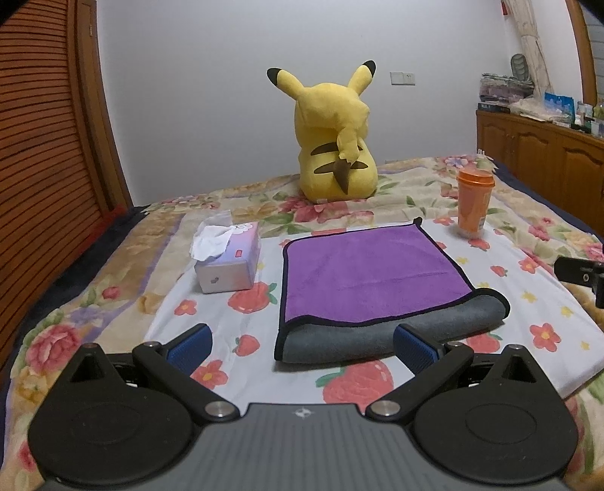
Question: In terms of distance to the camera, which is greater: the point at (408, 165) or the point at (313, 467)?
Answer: The point at (408, 165).

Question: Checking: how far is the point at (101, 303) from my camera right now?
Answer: 45.9 cm.

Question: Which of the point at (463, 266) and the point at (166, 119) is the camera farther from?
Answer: The point at (166, 119).

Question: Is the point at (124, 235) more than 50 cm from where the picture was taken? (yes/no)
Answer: Yes.

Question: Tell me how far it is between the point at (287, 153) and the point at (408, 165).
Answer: 92.4 cm.

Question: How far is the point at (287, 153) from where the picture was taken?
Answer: 171.5 cm.

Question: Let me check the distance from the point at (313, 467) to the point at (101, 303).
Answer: 59.1 cm.

